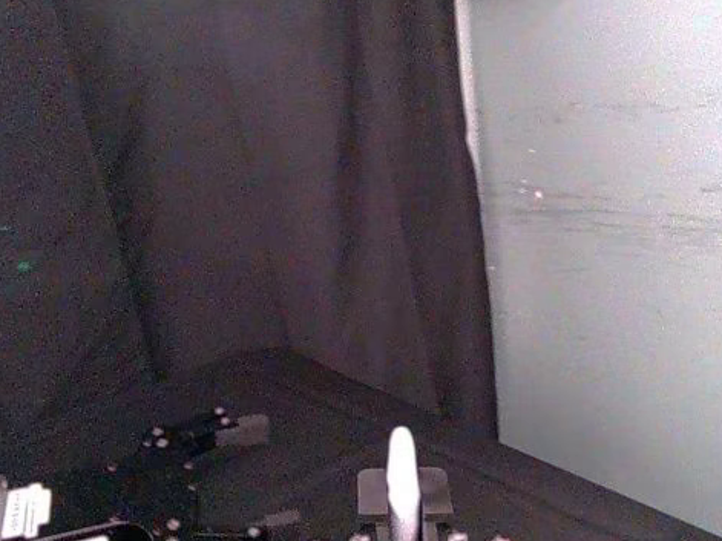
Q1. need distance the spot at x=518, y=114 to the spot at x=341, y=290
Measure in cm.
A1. 35.0 cm.

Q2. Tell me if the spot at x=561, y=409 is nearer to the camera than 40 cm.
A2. No.

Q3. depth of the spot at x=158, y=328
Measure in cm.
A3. 79.9 cm.

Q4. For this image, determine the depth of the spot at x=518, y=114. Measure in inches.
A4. 31.9 in.

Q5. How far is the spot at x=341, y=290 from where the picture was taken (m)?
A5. 0.890 m.

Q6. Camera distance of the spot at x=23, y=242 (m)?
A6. 0.680 m.

